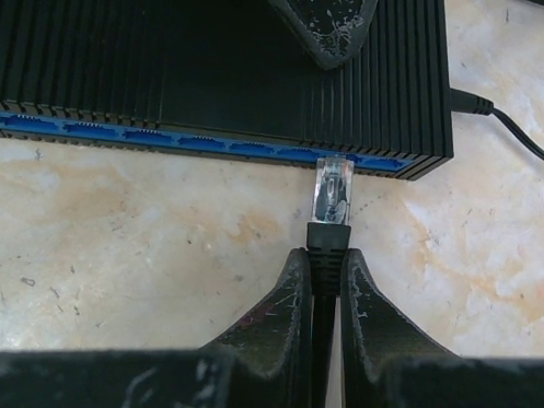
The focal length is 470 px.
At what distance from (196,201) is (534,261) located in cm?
13.1

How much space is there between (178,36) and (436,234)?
108mm

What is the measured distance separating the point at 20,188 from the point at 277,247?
0.074 metres

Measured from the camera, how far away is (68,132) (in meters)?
0.137

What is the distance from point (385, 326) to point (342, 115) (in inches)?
2.83

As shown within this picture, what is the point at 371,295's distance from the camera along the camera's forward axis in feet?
0.337

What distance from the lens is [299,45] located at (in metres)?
0.140

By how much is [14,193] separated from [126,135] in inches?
1.35

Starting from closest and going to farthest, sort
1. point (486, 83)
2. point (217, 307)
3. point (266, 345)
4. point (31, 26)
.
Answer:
point (266, 345) < point (31, 26) < point (217, 307) < point (486, 83)

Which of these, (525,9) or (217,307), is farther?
(525,9)

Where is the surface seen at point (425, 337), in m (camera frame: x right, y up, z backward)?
(0.027, -0.024, -0.081)

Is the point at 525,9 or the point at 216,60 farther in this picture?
the point at 525,9

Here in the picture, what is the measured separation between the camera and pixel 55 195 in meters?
0.144

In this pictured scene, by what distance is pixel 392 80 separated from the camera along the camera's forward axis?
0.144 meters

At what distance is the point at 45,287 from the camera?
13.8 cm

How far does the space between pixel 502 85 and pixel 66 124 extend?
16.5 centimetres

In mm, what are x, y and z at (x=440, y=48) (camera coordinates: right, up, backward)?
(56, 52, -150)

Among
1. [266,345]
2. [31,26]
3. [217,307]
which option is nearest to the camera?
[266,345]

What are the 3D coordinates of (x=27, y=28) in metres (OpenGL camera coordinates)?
(-0.059, 0.043, -0.125)

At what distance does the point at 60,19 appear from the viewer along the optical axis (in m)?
0.127

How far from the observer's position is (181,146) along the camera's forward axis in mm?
143

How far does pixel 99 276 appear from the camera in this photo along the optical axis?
0.142 metres

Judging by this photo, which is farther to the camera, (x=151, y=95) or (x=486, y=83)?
(x=486, y=83)
